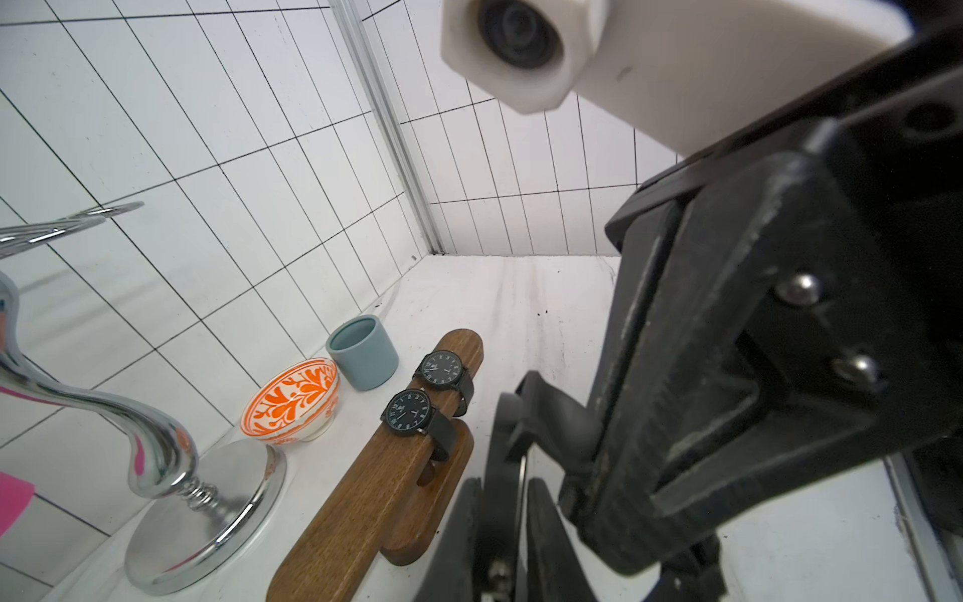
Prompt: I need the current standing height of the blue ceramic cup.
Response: ~6.3 centimeters

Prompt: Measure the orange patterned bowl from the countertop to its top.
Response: ~5.1 centimeters

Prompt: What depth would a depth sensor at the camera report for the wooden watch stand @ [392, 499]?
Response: ~24.0 centimeters

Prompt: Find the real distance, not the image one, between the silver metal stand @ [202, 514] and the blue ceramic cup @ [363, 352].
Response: ~21.0 centimeters

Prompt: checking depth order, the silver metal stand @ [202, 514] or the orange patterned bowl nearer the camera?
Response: the silver metal stand

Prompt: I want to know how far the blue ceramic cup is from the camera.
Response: ~43.6 centimeters

